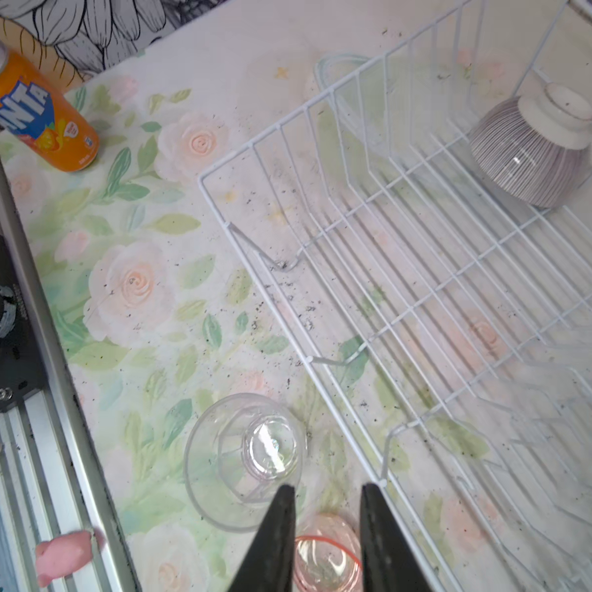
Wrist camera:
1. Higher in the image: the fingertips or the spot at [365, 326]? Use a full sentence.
In the image, the spot at [365, 326] appears higher than the fingertips.
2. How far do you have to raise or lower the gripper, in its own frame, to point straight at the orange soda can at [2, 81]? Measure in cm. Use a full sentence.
For the arm to point straight at the orange soda can at [2, 81], its up/down shift in the gripper's own frame is 13.0 centimetres up.
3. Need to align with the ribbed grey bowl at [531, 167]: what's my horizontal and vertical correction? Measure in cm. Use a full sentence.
The in-plane displacement between the gripper axis and the ribbed grey bowl at [531, 167] amounts to 17.9 centimetres to the right and 6.4 centimetres up.
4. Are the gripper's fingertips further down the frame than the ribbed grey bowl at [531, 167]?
Yes.
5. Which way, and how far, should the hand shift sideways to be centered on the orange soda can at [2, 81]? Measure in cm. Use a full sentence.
The lateral shift required before the jaws line up with the orange soda can at [2, 81] is 29.5 centimetres to the left.
